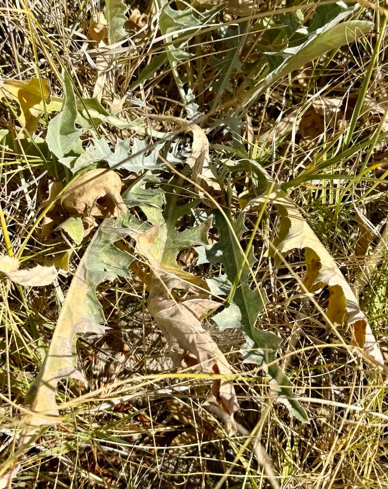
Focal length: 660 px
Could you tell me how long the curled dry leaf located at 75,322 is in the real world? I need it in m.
0.133 m

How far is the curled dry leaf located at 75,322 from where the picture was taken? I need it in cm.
36.9 cm

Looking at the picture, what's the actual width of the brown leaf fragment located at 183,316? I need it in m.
0.037 m

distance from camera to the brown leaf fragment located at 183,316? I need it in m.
0.378 m

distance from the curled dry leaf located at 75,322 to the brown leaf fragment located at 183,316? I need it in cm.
6.1 cm

